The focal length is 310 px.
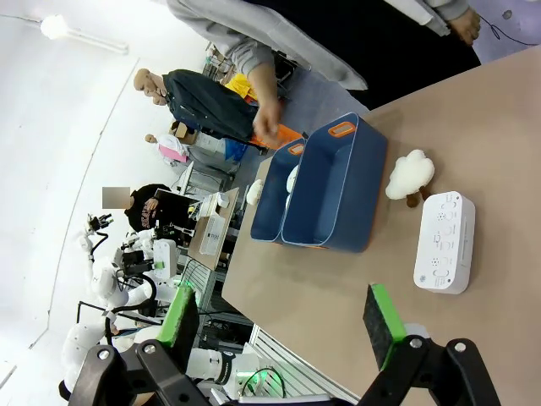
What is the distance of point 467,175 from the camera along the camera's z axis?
40.2cm

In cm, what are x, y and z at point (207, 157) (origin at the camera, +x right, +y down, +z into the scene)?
(-121.2, -95.1, 566.4)

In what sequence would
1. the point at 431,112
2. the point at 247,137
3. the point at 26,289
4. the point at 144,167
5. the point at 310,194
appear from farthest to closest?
the point at 144,167 → the point at 26,289 → the point at 247,137 → the point at 310,194 → the point at 431,112

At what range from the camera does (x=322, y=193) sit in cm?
73.8

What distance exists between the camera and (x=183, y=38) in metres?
4.72

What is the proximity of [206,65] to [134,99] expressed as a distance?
4.984ft

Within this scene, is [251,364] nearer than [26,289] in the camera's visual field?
Yes

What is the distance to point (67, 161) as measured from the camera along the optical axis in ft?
13.76

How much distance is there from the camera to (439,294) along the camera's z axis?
1.263ft

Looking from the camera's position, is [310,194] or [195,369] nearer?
[310,194]

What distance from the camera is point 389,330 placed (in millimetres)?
102

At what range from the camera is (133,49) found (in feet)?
15.83

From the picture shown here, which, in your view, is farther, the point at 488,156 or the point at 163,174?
the point at 163,174

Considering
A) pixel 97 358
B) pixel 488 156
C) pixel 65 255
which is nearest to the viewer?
pixel 97 358

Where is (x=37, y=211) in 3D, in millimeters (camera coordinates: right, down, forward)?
(-3596, 59, 3747)

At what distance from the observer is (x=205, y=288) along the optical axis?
2052 mm

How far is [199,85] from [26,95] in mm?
4042

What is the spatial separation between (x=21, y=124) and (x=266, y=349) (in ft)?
16.81

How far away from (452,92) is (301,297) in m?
0.55

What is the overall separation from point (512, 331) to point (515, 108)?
0.31 m

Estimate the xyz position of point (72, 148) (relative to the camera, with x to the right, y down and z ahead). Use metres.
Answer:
(-3.297, -0.985, 4.264)

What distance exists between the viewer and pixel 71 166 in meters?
4.24

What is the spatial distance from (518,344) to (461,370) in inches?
12.22
